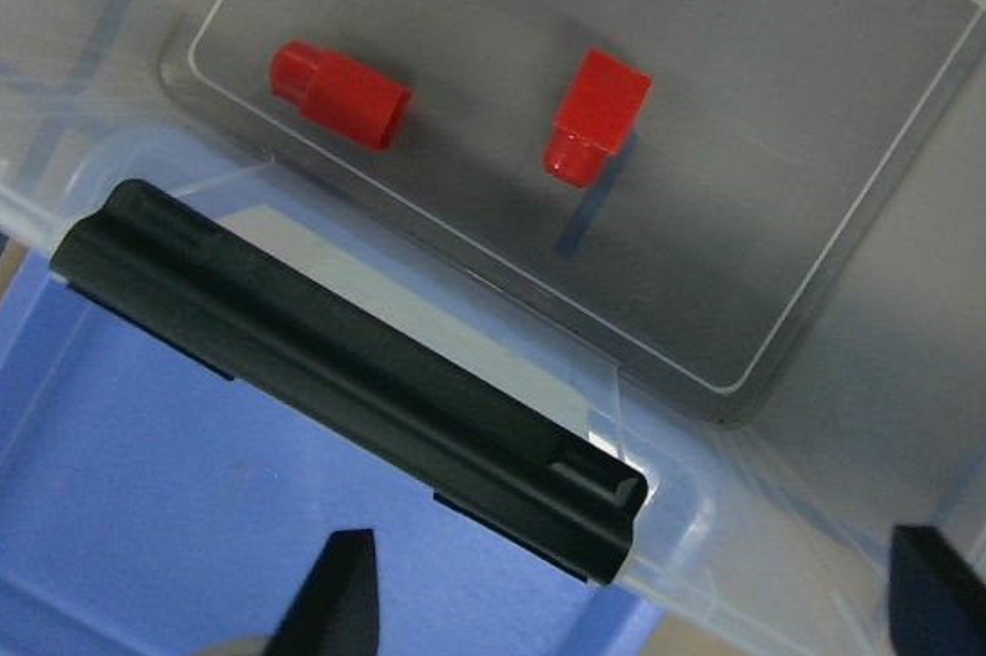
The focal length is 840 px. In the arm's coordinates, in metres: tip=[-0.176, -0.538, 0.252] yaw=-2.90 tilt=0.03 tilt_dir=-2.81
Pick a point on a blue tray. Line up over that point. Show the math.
Blue tray: at (165, 504)
Where the gripper would land: (581, 303)
Offset right in the picture ≈ -0.203 m
Offset up in the picture ≈ -0.097 m
Picture right, in the arm's axes = (cos(yaw), sin(yaw)) = (cos(-2.90), sin(-2.90)) = (-0.971, -0.239)
Picture up, in the arm's axes = (-sin(yaw), cos(yaw)) = (0.239, -0.971)
Move = offset right × picture right + offset up × picture up = -0.203 × (-0.971, -0.239) + (-0.097) × (0.239, -0.971) = (0.174, 0.143) m
New position = tip + move = (-0.176, -0.538) + (0.174, 0.143) = (-0.002, -0.395) m
Distance to move = √(0.174² + 0.143²) = 0.225 m
Lined up before the move (within 0.02 m)? 0.225 ≥ 0.02, so no
